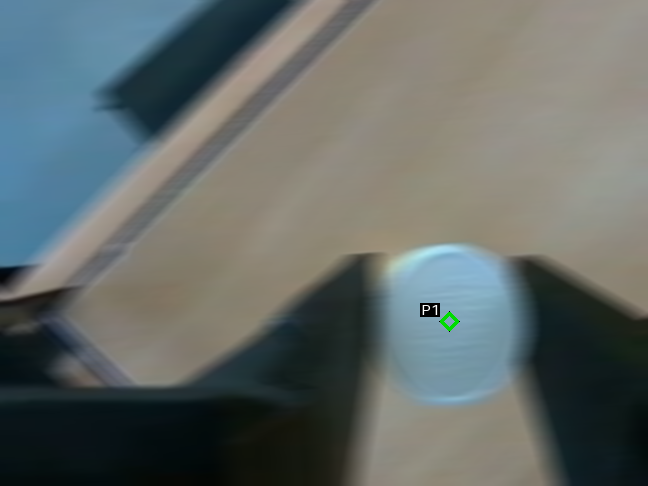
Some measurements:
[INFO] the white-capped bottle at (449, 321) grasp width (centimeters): 2.5
